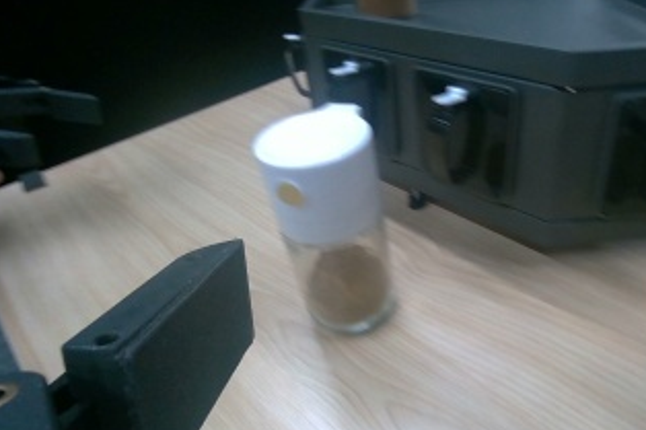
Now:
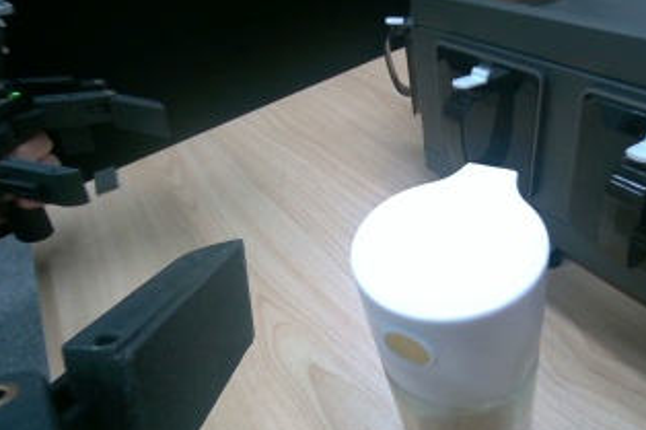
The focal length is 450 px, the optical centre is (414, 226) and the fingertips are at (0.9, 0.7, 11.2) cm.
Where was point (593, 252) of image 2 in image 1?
[436, 184]
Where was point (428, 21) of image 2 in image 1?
[315, 32]
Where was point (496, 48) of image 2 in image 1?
[360, 46]
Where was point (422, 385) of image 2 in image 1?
[302, 228]
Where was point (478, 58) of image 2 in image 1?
[349, 55]
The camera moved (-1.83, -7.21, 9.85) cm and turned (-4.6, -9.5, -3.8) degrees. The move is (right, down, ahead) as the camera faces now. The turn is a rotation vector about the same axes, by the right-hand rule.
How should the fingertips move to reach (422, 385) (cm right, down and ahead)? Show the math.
Same point in image 1: (302, 228)
Lens distortion: small
With the camera's turn undone = (302, 228) rotated by (4.6, 9.5, 3.8) degrees = (380, 187)
Disparity in y = 187 - 385 = -198 px
Pixels from centre = 187 - 226 = -39 px
Depth = (focal length * move down - pixels from centre * move ahead) / disparity = (450 * (-7.21) - (-39) * 9.85) / (-198) = (-3244.5 - (-384.15)) / (-198) = -2860.35 / (-198) = 14.4 cm
Right of the camera = (x - centre x) * depth / focal length = (422 - 414) * 14.4 / 450 = 0.3 cm
Down from the camera = (y - centre y) * depth / focal length = (385 - 226) * 14.4 / 450 = 5.1 cm
From the fingertips = (right, down, depth) - fingertips = (0.3, 5.1, 14.4) - (0.9, 0.7, 11.2) = (-0.6, 4.4, 3.2) cm
Is that point where the fingertips would close? no
